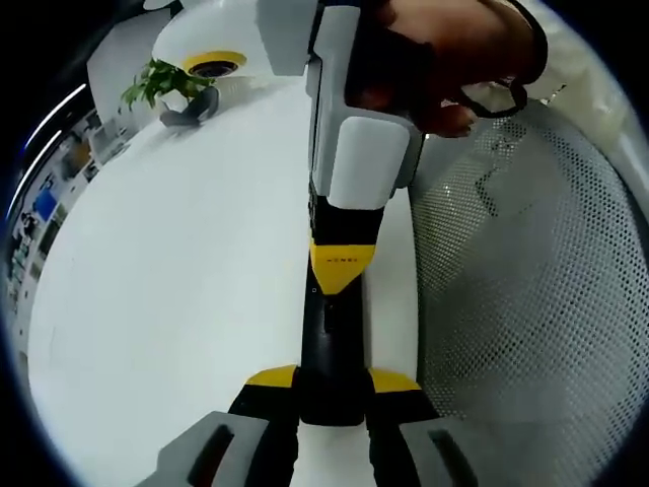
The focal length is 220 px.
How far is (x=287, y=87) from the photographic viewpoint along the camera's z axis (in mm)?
479

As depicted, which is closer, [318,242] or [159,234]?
[318,242]

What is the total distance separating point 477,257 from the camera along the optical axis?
136 mm

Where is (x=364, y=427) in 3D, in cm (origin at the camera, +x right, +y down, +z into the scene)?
(1.8, 10.4, 10.2)

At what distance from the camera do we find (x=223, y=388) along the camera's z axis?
0.113 m

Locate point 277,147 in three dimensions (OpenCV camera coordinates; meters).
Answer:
(-0.080, -0.153, 0.260)

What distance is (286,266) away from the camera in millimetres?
163

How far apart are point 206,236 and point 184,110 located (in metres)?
0.507

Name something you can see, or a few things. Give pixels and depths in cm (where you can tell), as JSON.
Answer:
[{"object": "long black remote control", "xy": [329, 345], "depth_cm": 12.0}, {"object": "potted plant", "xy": [162, 81]}, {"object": "white mesh chair", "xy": [527, 284]}, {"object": "white table", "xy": [172, 265], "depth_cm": 16.4}]

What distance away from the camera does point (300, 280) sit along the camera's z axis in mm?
157

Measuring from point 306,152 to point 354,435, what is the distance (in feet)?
0.956

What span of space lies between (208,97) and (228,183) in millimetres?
406

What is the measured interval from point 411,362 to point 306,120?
1.228 ft

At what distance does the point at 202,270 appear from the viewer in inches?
6.35

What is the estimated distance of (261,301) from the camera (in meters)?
0.148

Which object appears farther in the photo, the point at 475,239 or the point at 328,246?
the point at 475,239

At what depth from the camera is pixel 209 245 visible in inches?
6.90

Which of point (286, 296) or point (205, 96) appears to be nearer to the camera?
point (286, 296)
